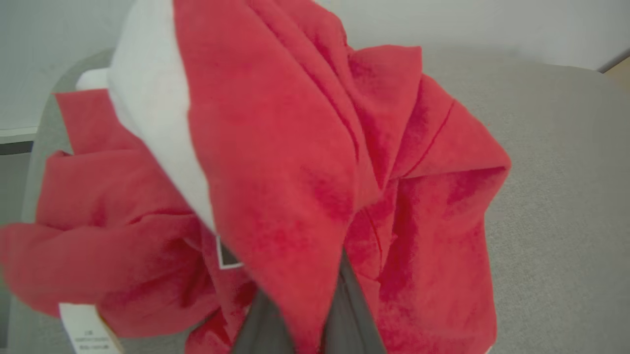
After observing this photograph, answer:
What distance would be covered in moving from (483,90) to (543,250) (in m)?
0.196

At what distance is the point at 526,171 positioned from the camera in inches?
9.11

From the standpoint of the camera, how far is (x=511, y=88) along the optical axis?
0.297 m

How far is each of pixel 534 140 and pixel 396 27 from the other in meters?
0.269

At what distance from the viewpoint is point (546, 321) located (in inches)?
6.57

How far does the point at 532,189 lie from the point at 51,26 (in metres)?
0.596

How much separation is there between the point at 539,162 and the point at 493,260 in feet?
0.467

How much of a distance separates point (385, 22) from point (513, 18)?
0.235m

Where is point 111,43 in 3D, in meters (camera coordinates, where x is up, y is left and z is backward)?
(0.211, 0.279, -0.333)

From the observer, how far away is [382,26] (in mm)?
378

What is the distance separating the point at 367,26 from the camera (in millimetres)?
376

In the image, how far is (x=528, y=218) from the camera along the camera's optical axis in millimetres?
205

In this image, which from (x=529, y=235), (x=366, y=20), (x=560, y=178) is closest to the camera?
(x=529, y=235)

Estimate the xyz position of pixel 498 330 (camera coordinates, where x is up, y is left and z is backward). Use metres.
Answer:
(-0.097, -0.132, -0.158)

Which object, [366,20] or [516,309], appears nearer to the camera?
[516,309]

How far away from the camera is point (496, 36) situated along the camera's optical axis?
1.375ft

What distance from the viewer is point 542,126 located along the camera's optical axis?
10.70 inches

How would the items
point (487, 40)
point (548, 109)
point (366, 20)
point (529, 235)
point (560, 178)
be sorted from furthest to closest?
point (487, 40) → point (366, 20) → point (548, 109) → point (560, 178) → point (529, 235)

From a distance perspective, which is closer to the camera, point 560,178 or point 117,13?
point 560,178

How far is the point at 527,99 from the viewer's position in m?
0.292

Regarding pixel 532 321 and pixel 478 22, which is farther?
pixel 478 22

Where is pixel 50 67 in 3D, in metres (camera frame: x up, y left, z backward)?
(0.187, 0.387, -0.345)

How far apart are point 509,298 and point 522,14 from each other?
485 millimetres
